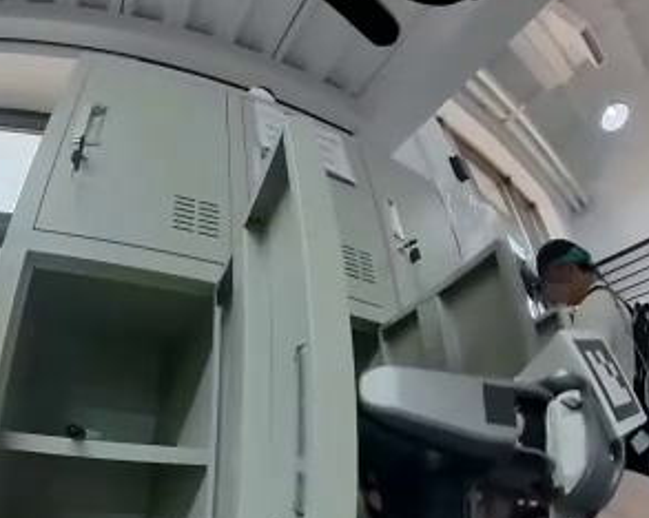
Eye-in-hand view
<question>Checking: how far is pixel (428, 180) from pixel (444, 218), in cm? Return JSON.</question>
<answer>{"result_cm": 12}</answer>
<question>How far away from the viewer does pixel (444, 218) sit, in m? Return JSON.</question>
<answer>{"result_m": 0.96}</answer>
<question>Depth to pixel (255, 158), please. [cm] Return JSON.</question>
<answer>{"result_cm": 61}</answer>
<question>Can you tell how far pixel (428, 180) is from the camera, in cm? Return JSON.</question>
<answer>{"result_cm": 102}</answer>
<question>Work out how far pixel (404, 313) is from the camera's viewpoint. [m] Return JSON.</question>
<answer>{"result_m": 0.54}</answer>
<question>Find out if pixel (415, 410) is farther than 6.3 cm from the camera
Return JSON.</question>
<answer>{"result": true}</answer>
